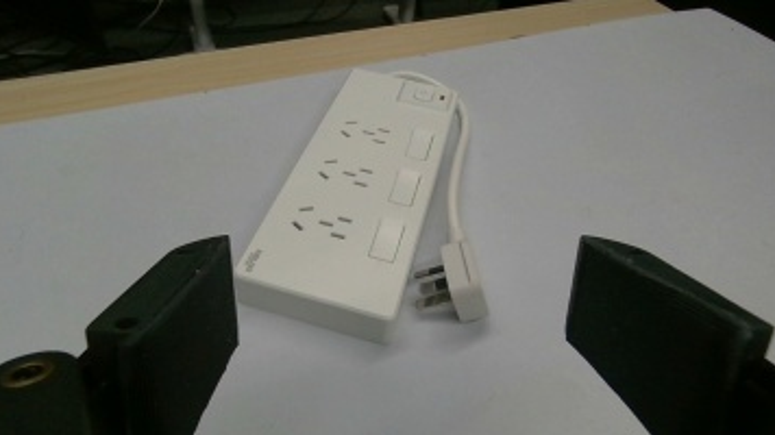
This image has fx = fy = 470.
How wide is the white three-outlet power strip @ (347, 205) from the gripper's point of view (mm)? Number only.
86
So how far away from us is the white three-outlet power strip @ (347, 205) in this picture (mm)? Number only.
276
